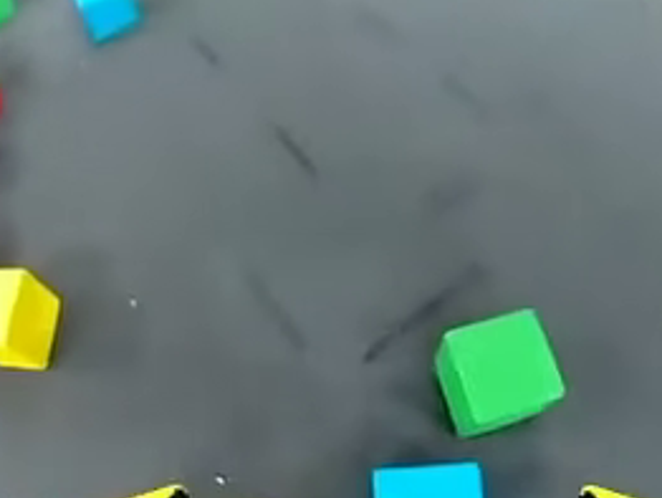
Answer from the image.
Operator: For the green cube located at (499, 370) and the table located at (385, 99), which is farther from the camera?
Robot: the table
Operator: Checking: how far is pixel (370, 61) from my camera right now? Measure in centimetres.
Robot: 25.5 centimetres
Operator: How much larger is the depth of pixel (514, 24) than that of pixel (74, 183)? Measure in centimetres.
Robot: 3.8 centimetres
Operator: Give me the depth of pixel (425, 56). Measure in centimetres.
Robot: 25.5 centimetres
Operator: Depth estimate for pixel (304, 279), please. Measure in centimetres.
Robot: 20.0 centimetres
